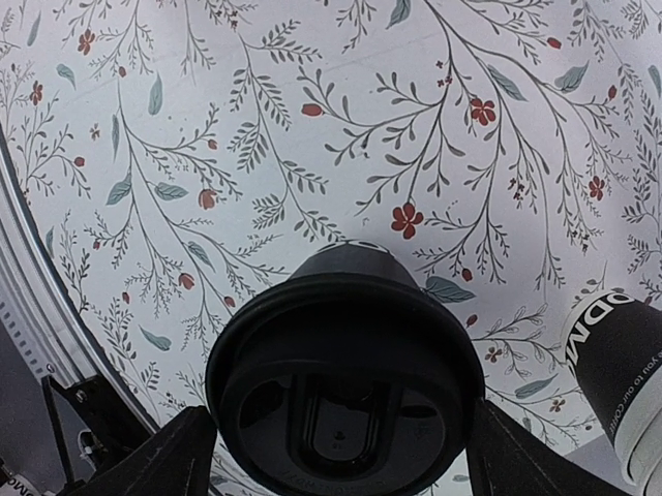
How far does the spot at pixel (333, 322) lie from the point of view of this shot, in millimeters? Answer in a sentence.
The z-distance from the camera to the spot at pixel (333, 322) is 88 mm.
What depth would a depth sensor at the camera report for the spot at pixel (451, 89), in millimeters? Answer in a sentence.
The estimated depth of the spot at pixel (451, 89) from the camera is 171 mm.
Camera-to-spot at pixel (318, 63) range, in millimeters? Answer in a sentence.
The depth at the spot at pixel (318, 63) is 174 mm.
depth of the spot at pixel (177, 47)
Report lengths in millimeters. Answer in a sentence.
Relative to the camera, the spot at pixel (177, 47) sits at a depth of 176 mm.
